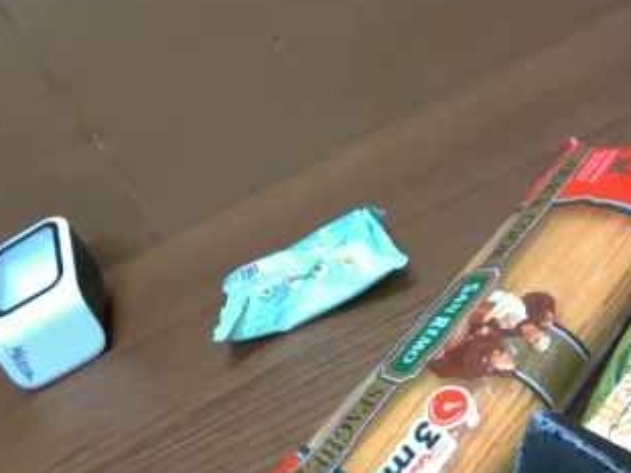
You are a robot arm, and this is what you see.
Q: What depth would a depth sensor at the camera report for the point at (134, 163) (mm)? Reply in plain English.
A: I'd say 629 mm.
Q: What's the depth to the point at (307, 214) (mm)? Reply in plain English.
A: About 562 mm from the camera.
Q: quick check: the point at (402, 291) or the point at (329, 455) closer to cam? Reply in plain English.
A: The point at (329, 455) is closer to the camera.
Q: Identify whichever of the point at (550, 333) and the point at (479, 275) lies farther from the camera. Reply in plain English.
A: The point at (479, 275), I'd say.
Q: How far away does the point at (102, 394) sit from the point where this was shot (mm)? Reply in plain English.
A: It's roughly 479 mm from the lens.
